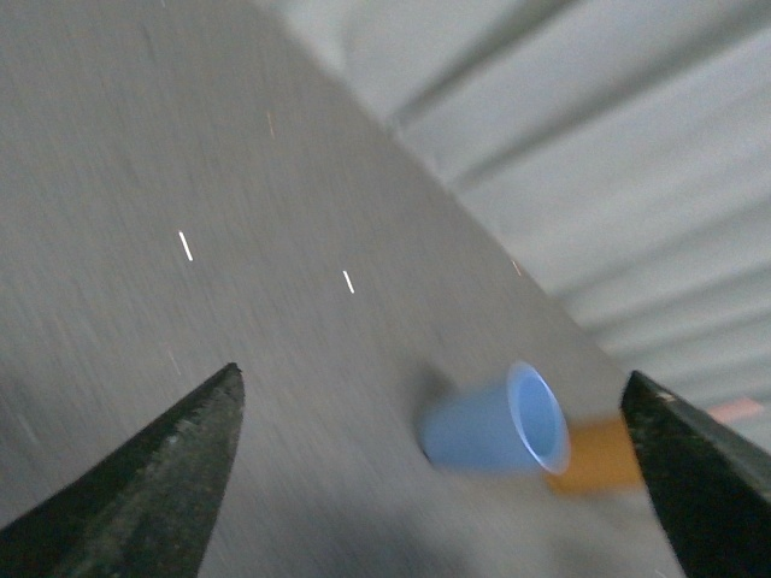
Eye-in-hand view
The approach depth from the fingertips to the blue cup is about 17 cm.
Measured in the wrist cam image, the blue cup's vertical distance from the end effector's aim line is 18 cm down.
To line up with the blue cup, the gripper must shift right.
